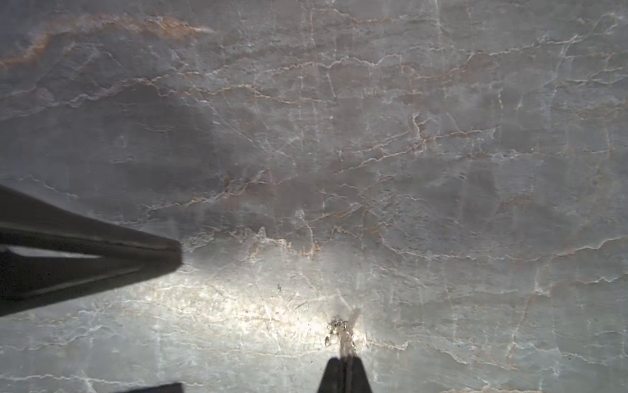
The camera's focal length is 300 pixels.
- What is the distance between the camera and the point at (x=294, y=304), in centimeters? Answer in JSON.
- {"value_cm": 18.8}
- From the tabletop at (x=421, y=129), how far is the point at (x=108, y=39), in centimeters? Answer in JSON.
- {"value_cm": 19.2}
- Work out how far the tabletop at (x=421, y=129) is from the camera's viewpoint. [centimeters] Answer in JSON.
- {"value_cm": 18.0}
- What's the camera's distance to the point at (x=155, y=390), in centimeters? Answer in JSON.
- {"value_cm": 10.4}
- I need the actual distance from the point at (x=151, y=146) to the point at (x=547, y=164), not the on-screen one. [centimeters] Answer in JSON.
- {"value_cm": 24.2}
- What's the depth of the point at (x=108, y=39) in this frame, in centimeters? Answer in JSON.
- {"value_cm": 19.0}
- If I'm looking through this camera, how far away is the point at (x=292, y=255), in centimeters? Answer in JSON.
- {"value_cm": 18.7}
